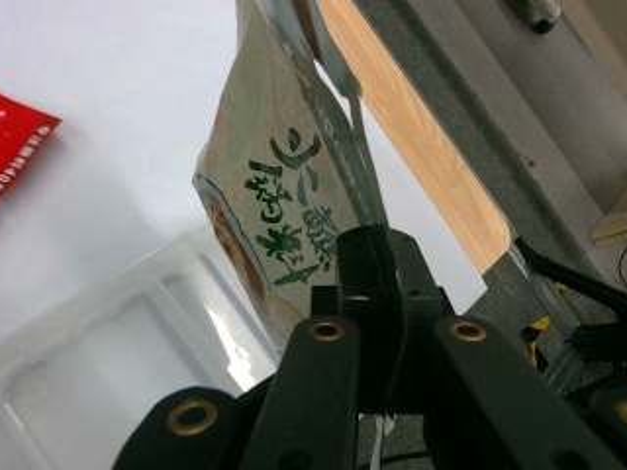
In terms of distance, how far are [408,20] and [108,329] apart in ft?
4.565

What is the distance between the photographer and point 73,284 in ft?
0.958

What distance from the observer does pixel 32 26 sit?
32.9cm

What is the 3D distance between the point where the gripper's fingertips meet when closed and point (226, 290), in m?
0.232

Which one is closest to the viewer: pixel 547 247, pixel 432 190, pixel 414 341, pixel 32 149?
pixel 414 341

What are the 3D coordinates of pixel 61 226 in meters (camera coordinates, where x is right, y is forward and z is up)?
(-0.172, 0.299, 0.006)

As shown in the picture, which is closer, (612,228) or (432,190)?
(432,190)

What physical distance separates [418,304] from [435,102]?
4.460ft

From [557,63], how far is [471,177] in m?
1.469

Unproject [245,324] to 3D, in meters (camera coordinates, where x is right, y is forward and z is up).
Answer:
(-0.051, 0.325, -0.067)

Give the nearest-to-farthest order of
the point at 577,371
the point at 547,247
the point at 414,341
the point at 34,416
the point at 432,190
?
the point at 414,341 → the point at 34,416 → the point at 432,190 → the point at 577,371 → the point at 547,247

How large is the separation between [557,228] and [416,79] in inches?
26.31

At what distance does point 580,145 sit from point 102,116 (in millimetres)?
1652

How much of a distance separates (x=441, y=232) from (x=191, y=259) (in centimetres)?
23.8

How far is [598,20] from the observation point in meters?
1.087

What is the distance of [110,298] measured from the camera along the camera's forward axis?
0.976ft

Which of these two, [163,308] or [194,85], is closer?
[163,308]

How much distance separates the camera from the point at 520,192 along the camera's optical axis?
133.2 cm

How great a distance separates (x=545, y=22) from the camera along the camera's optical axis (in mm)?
1560

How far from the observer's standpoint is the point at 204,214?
33.6 cm

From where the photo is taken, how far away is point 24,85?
1.036 feet

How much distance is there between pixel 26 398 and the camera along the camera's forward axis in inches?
10.50

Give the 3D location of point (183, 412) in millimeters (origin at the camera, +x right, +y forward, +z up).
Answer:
(-17, 57, -23)

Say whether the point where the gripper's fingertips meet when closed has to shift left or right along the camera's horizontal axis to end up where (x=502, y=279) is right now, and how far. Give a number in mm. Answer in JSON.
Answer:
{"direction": "right", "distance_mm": 549}

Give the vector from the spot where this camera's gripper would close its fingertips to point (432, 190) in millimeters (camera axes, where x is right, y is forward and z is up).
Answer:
(112, 335, 53)

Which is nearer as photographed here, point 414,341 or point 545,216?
point 414,341

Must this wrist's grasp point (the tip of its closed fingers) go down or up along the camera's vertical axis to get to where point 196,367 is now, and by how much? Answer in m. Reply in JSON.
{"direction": "down", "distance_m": 0.087}
